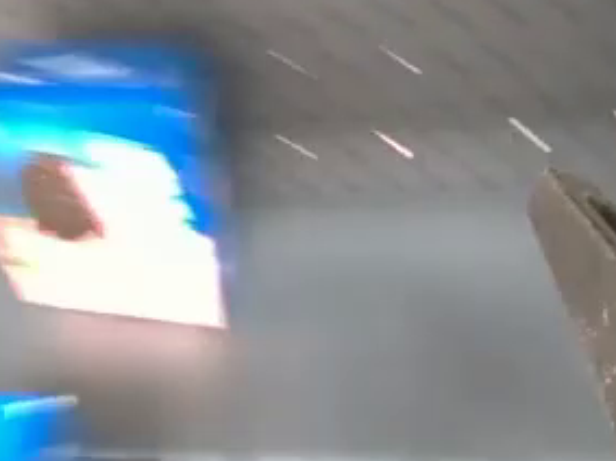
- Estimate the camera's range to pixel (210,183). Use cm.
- 32.6 cm.
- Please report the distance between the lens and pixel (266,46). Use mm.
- 356 mm.
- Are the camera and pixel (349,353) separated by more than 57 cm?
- No.
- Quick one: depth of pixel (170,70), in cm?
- 28.4 cm.
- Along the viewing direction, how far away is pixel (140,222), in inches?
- 12.4 in.
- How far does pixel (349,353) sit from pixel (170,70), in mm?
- 162 mm.
